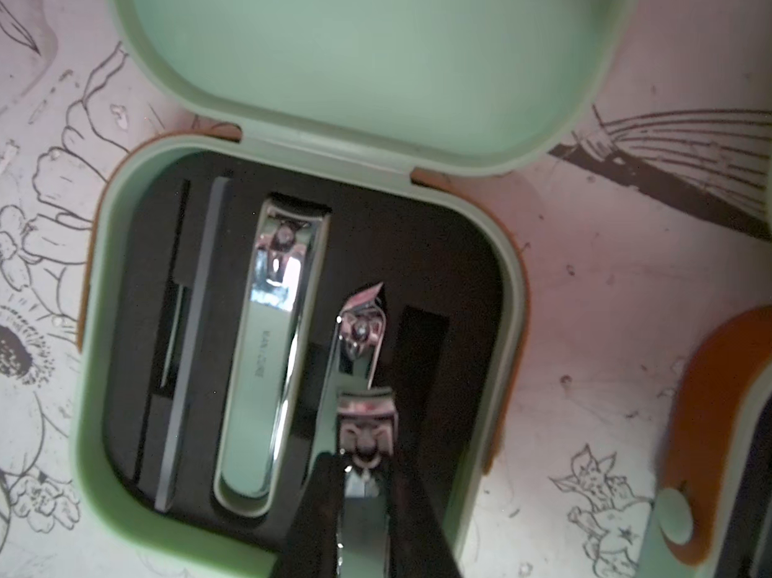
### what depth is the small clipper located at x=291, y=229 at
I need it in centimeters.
10 cm.

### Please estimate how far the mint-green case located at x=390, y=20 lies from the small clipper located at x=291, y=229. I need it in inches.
2 in.

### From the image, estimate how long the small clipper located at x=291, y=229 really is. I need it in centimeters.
8 cm.

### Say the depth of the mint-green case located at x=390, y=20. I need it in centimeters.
9 cm.

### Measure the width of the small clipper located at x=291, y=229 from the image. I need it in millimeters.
18 mm.

